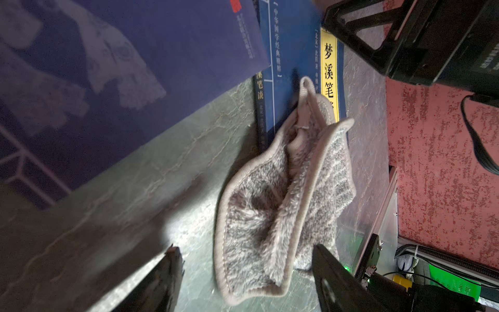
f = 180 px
Listing them left to right as the camera sees them, which should I name first, the book located at <110, 68> or the yellow label located at <328, 39>?
Answer: The book
If the column index for the book located at <110, 68> were accidentally copied from the yellow label located at <328, 39>, would it be too large or too small, with columns numbered left to right?
Answer: Too large
